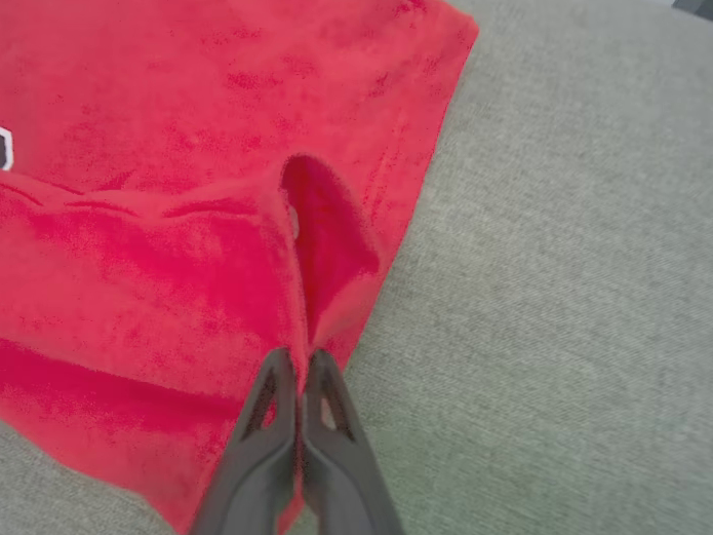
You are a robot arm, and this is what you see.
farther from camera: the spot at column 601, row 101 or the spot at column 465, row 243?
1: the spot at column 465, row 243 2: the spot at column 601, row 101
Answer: 2: the spot at column 601, row 101
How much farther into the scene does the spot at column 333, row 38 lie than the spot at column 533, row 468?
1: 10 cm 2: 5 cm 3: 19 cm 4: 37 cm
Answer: 2: 5 cm
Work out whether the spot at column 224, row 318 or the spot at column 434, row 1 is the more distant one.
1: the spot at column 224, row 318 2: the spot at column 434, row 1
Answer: 2: the spot at column 434, row 1
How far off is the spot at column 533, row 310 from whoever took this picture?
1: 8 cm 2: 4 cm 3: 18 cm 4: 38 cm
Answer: 3: 18 cm
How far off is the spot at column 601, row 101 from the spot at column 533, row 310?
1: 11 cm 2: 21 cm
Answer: 1: 11 cm
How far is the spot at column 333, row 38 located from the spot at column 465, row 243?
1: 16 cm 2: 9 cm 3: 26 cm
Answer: 2: 9 cm
